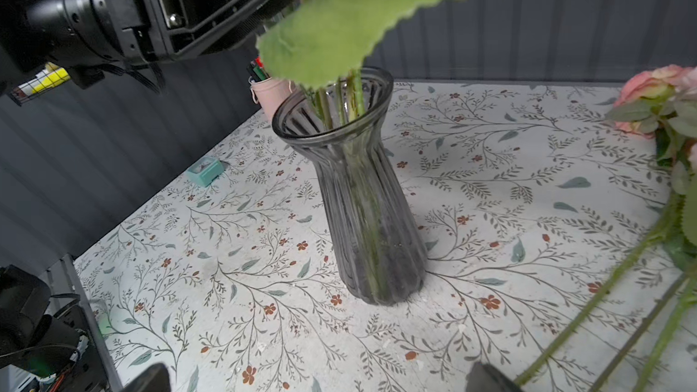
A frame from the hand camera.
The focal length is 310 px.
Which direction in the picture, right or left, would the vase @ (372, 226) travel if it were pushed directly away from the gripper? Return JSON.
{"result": "right"}
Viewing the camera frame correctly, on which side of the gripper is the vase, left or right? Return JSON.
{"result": "right"}
